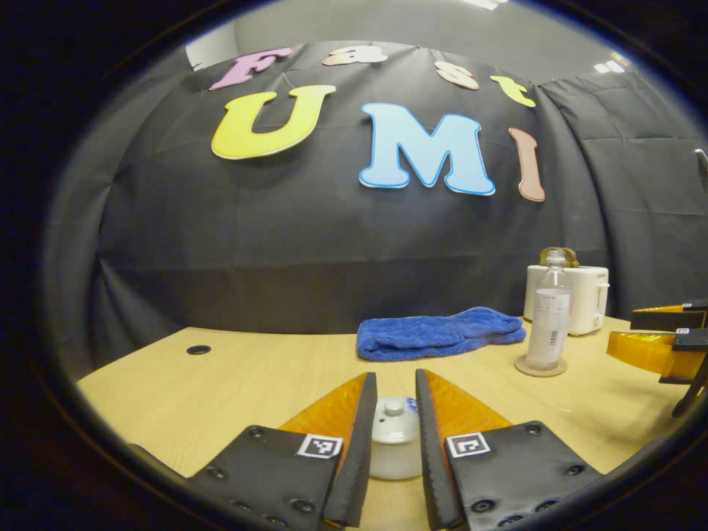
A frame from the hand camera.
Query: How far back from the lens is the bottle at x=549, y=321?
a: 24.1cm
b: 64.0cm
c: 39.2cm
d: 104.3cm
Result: a
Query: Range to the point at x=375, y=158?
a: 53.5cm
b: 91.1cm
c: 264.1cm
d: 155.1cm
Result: a
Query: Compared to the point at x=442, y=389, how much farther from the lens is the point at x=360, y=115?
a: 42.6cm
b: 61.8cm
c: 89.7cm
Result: a
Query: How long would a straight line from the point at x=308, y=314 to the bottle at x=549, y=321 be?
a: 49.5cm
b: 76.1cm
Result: a
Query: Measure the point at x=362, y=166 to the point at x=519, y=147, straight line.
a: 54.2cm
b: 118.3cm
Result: a
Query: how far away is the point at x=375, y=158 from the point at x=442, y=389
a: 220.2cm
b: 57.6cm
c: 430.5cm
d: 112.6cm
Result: b
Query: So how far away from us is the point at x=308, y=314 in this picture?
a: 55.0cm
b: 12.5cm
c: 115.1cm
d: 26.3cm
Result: a
